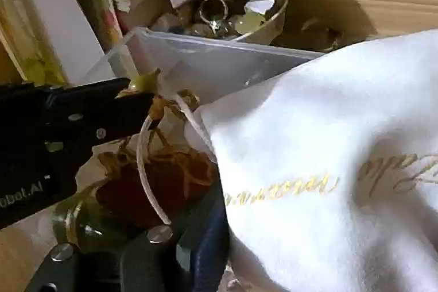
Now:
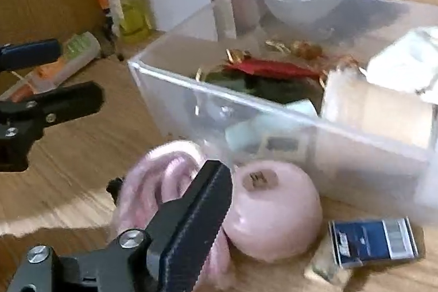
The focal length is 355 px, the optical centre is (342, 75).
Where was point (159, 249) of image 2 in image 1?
on the gripper
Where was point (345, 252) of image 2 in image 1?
out of view
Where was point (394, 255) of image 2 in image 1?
out of view
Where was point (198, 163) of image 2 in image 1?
out of view
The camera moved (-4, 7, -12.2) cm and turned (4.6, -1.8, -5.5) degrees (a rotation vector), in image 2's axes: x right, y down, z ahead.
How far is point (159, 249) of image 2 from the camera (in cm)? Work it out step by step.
Match in image 1: it moves with the camera, so can't triangulate
Depth by eye ~ 6.5 cm
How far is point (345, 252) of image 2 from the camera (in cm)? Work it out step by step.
Match in image 1: out of view, so can't triangulate
Depth by eye ~ 17.4 cm
